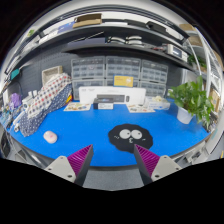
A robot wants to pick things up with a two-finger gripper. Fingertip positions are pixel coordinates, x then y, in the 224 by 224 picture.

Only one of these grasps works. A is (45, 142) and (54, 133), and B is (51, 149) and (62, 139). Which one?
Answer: A

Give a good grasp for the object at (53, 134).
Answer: [[45, 142], [55, 133]]

